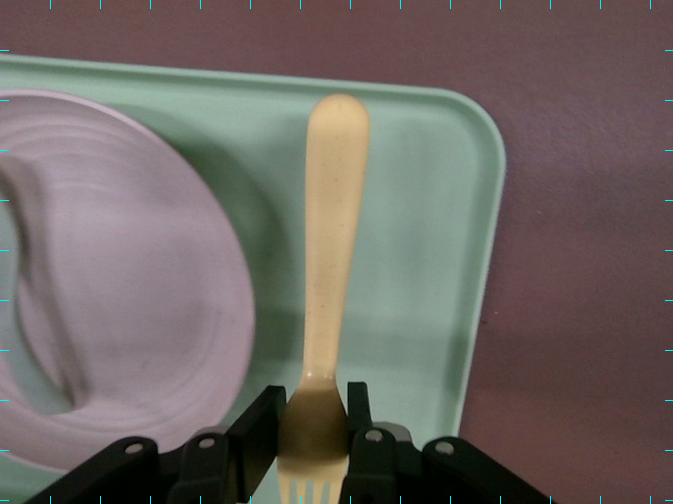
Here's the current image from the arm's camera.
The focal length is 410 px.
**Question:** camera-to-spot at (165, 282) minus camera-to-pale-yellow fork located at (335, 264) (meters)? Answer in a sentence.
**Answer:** Subtracting the depth of the pale-yellow fork located at (335, 264) from that of the spot at (165, 282) gives 0.083 meters.

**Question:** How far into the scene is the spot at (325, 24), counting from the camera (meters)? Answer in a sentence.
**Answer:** From the lens, the spot at (325, 24) is about 0.186 meters away.

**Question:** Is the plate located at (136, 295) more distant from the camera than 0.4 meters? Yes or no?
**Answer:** no

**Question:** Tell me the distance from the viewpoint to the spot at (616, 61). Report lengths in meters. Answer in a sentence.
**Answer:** The spot at (616, 61) sits 0.179 meters from the camera.

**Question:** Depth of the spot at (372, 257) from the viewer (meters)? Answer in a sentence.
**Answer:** The distance from the camera to the spot at (372, 257) comes out to 0.205 meters.

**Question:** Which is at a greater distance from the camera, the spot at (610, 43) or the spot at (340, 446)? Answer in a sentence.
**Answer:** When the spot at (610, 43) and the spot at (340, 446) are compared by camera distance, the farther is the spot at (610, 43).

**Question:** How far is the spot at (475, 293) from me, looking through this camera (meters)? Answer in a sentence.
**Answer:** The distance from the camera to the spot at (475, 293) is 0.200 meters.

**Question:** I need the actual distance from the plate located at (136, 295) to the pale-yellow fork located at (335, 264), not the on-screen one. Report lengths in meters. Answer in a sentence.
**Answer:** From the plate located at (136, 295) to the pale-yellow fork located at (335, 264) it is 0.138 meters.

